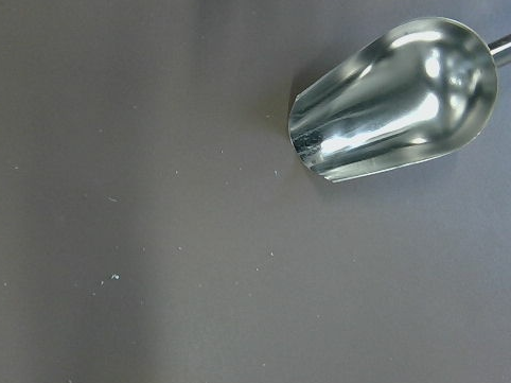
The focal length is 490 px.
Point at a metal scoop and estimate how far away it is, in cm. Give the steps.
Pixel: (395, 100)
Opposite edges: (418, 19), (476, 135)
Size in the image = sqrt((476 - 418)^2 + (135 - 19)^2) = 130 px
Real size ≈ 9.3 cm
Distance = focal length * real size / size in the image = 490 * 9.3 / 130 = 35.1 cm
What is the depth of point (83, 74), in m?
0.360
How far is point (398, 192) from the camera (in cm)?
38.8
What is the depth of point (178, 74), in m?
0.367
